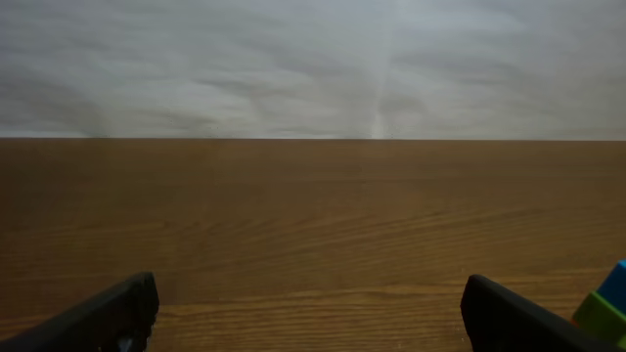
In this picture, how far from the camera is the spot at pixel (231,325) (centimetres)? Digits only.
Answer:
27.5
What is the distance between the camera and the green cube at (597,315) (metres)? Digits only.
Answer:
0.224
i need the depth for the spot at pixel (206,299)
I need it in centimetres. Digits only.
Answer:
29.5
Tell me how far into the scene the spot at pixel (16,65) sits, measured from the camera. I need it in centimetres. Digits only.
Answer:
50.5
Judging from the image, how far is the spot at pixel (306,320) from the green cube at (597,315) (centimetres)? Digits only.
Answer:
21.7
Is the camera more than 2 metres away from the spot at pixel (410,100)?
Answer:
no
